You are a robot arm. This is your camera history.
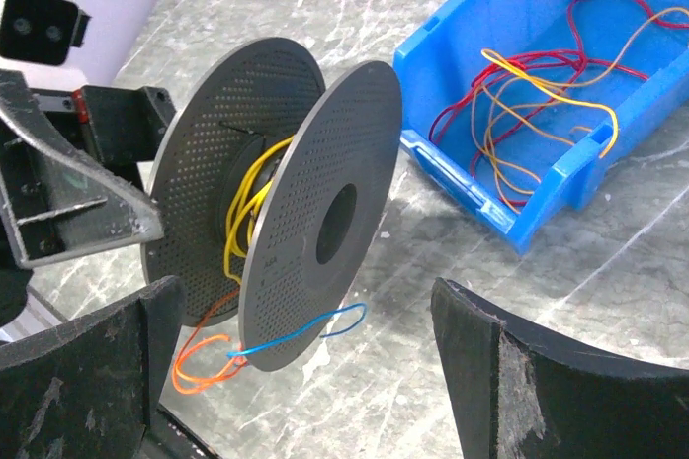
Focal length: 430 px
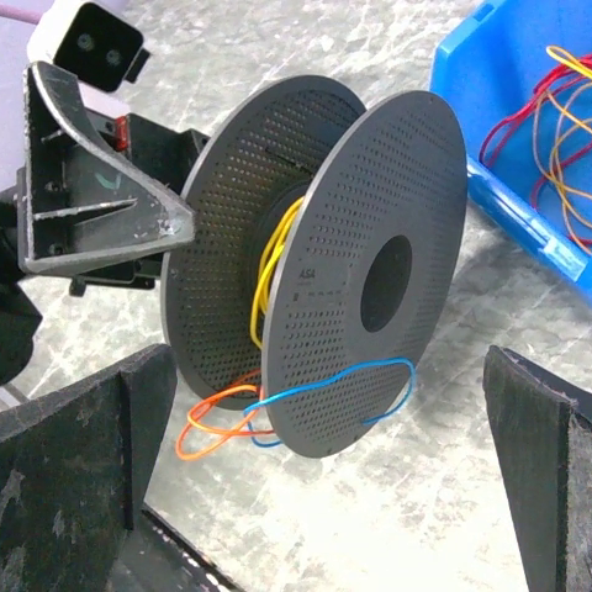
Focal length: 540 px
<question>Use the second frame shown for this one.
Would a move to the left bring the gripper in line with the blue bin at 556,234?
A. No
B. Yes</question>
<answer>A. No</answer>
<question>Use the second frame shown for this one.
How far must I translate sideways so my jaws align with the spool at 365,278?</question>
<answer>0.013 metres to the right</answer>
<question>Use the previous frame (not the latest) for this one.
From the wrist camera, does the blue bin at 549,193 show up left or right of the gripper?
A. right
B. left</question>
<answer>A. right</answer>
